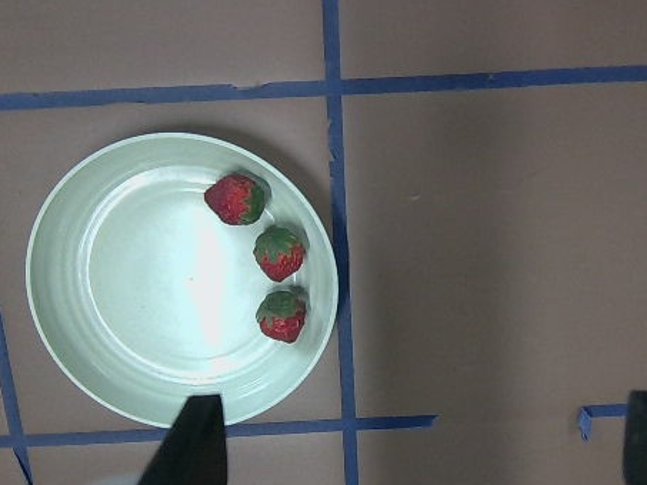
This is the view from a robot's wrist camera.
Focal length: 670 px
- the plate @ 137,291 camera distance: 457 mm.
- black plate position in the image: Not in this picture.
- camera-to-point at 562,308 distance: 451 mm.
